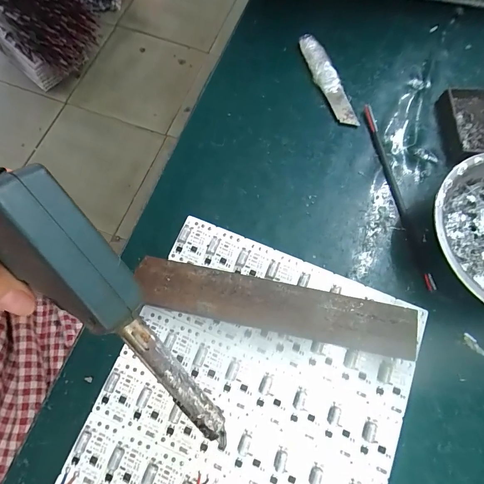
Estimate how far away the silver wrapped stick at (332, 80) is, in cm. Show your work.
Edges: (304, 34), (350, 125)
Physical size ~ 9.6 cm
Size in the image = sqrt((350 - 304)**2 + (125 - 34)**2) = 102 px
Focal length ~ 320 px
Depth = focal length * physical size / size in the image = 320 * 9.6 / 102 = 30.1 cm
